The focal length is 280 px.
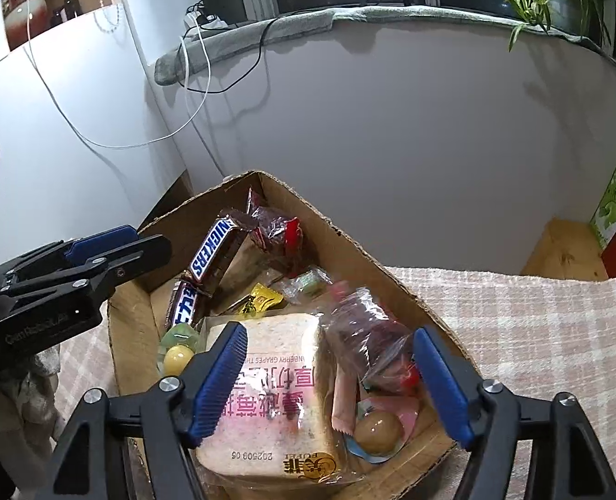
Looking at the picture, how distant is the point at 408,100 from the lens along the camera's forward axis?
44.9 cm

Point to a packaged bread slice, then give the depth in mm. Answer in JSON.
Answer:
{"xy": [271, 397], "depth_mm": 138}

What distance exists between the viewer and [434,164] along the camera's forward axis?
52.9 centimetres

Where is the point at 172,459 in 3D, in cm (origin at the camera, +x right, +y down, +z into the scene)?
(-3.2, 4.8, 4.7)

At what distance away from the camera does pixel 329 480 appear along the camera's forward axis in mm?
103

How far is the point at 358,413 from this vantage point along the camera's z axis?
0.484 feet

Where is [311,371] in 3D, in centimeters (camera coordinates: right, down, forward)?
(0.1, 6.7, 14.7)

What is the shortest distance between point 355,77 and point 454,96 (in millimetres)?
183

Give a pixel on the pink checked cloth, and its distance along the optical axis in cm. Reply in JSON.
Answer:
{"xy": [533, 331], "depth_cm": 16.1}

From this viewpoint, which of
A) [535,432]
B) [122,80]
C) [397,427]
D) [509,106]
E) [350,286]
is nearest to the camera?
[535,432]

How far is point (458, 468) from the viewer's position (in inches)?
4.66

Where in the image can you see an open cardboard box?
[372, 257]

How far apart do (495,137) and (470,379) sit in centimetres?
54.7

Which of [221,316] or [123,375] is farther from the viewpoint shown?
[221,316]

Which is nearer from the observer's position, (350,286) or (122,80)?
(350,286)

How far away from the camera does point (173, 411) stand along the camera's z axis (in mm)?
66

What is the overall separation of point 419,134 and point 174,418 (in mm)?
568

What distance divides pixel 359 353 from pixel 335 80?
1.595ft

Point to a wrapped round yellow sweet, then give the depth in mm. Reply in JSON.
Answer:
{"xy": [178, 360], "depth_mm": 179}

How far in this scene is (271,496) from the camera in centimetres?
12.6

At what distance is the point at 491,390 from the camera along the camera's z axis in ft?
0.210
